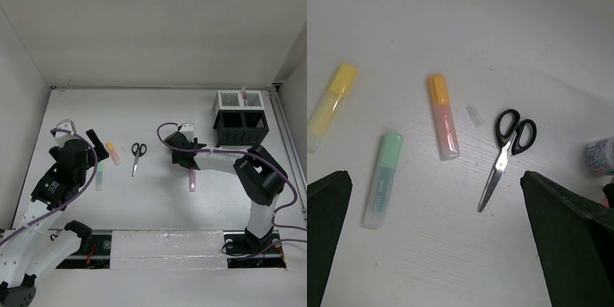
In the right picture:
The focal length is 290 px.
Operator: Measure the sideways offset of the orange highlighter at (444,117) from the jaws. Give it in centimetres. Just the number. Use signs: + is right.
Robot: 0.2
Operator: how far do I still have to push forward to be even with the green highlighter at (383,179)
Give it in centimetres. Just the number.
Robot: 10.7
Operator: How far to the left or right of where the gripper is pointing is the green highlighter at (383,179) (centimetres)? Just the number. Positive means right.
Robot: -7.2
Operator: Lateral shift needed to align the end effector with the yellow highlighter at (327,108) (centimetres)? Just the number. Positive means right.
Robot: -13.9
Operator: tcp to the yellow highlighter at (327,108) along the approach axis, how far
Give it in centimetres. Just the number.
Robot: 17.4
